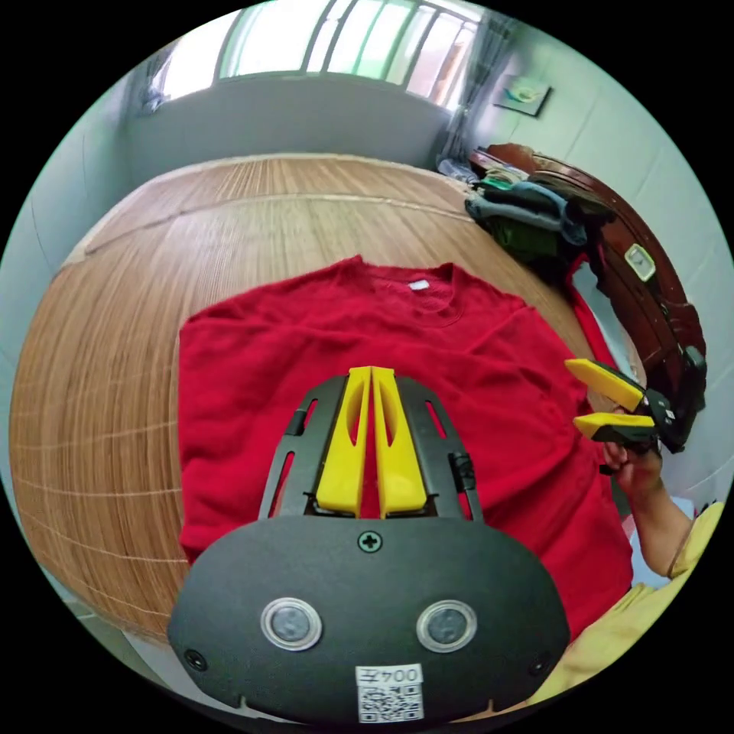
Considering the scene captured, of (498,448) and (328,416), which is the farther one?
(498,448)

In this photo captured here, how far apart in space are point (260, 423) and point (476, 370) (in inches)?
11.51

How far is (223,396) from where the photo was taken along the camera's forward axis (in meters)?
0.19

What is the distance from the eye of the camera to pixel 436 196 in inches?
30.34

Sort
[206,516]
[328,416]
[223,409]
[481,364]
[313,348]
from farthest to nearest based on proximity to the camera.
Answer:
[481,364] > [313,348] > [223,409] > [206,516] > [328,416]

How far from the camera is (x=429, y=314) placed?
33.0 cm

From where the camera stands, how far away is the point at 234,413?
18.6 cm

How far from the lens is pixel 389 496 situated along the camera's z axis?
6.3cm

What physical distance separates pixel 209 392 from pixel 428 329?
29.5 centimetres

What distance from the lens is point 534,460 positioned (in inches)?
9.76

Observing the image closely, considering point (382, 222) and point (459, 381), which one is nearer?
point (459, 381)

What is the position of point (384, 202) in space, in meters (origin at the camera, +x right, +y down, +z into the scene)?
(0.049, -0.535, 0.553)

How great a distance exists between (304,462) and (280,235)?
45.0cm

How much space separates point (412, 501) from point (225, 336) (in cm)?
24.6

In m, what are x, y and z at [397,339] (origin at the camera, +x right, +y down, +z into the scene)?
(0.038, -0.046, 0.287)

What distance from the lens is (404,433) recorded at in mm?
85

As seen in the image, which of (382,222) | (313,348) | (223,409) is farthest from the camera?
(382,222)

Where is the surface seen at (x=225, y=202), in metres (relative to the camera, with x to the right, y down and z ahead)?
(-0.401, -0.477, 0.402)

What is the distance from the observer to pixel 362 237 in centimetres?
41.3

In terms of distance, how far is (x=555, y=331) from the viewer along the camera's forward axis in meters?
0.46

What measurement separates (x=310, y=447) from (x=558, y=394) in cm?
47.4

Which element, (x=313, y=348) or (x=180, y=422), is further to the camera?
(x=313, y=348)

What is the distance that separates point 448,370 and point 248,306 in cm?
27.8
